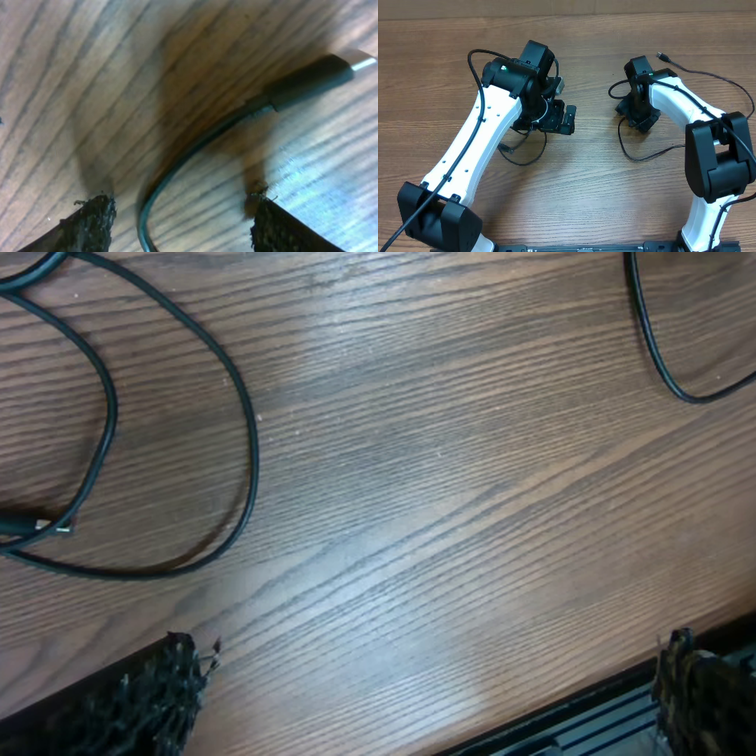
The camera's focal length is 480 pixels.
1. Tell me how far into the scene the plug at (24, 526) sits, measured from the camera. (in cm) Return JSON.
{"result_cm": 21.5}
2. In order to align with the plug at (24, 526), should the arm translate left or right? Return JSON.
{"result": "left"}
